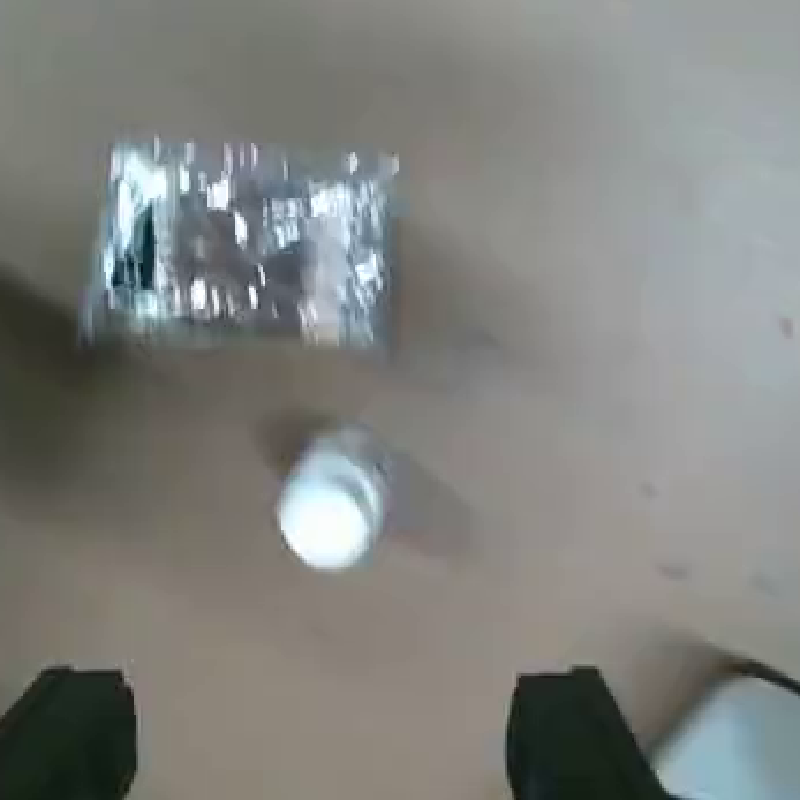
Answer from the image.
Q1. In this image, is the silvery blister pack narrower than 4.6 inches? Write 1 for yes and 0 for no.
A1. 1

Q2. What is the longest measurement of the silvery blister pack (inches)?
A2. I'd guess 4.6 inches.

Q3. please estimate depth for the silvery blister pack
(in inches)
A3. I'd say 13.4 inches.

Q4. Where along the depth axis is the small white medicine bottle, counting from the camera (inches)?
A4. Depth: 12.0 inches.

